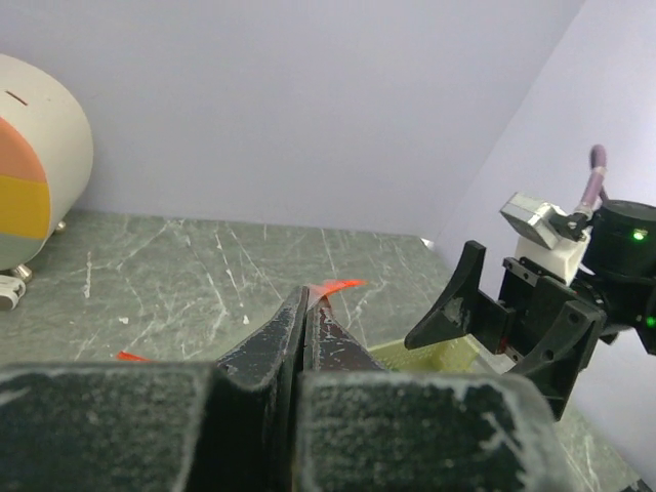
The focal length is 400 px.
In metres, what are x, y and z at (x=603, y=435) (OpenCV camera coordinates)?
(0.542, 0.366, 0.778)

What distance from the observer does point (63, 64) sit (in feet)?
1.860

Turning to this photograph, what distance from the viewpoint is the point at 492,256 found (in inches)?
39.80

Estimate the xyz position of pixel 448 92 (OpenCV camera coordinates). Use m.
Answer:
(0.261, -0.335, 0.858)

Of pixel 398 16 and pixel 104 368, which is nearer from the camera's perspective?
pixel 104 368

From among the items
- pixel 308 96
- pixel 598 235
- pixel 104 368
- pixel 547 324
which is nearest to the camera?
pixel 104 368

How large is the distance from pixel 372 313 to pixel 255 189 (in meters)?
0.348

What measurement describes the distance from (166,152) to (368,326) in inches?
18.99

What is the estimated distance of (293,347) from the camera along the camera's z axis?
90 mm

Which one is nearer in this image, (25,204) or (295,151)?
(25,204)

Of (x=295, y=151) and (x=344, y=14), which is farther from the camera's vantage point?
(x=295, y=151)

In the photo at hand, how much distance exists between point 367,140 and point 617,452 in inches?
29.94

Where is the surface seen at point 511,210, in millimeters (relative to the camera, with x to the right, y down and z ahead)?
(153, -32, 331)

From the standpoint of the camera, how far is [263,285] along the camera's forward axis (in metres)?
0.734

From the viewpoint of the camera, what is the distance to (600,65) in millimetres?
813

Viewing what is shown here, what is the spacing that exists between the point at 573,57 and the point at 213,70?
75.6 cm

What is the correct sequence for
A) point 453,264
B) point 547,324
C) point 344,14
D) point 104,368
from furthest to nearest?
point 453,264, point 344,14, point 547,324, point 104,368

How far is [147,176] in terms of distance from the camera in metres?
0.725

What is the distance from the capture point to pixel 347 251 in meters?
0.941

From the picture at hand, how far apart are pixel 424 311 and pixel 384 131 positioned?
395mm

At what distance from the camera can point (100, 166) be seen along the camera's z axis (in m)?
0.681

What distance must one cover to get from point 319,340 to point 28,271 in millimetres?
606

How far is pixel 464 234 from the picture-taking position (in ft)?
3.560
